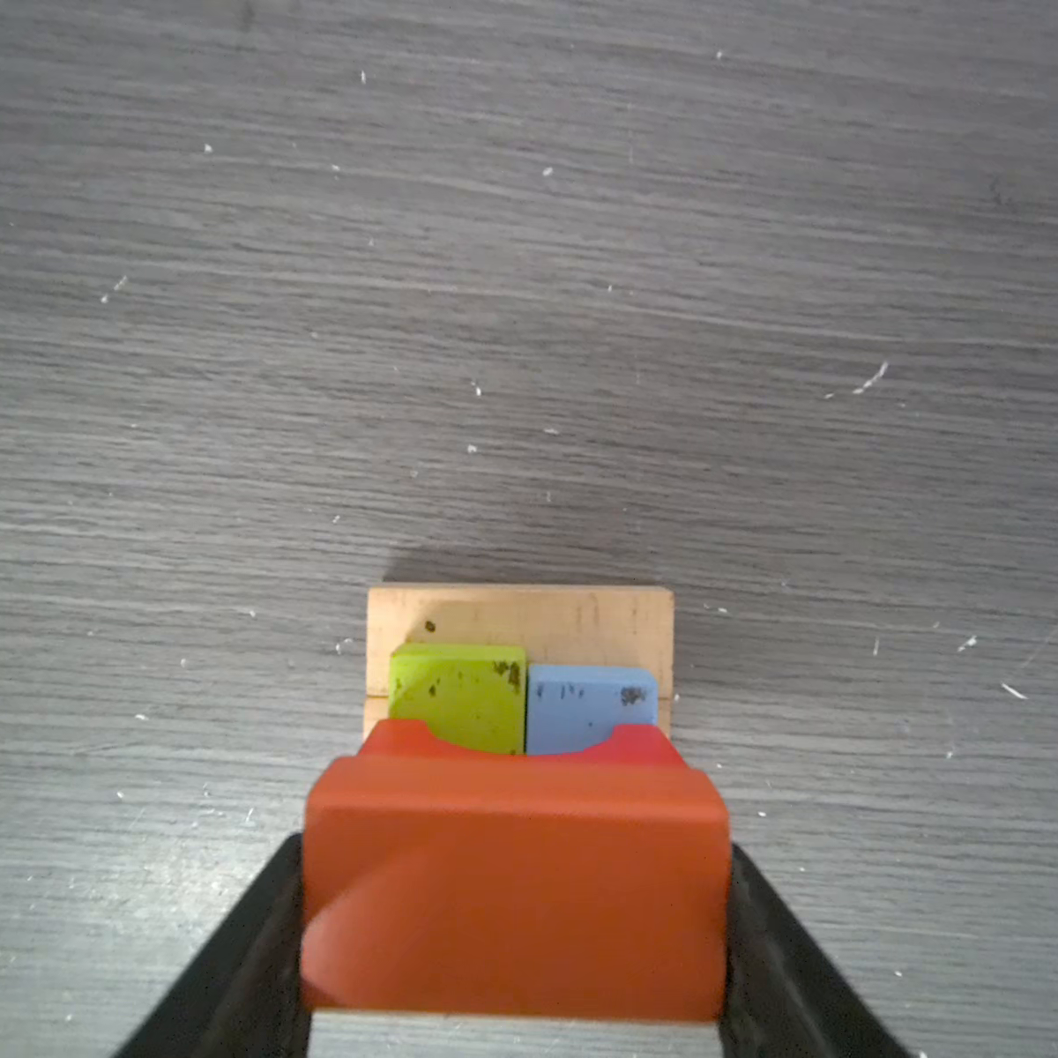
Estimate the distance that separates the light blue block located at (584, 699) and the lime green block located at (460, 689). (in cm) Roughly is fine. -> Estimated: 3 centimeters.
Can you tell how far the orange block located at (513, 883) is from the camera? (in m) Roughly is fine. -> I'd say 0.08 meters.
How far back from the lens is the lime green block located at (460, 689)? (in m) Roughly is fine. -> It's 0.13 meters away.
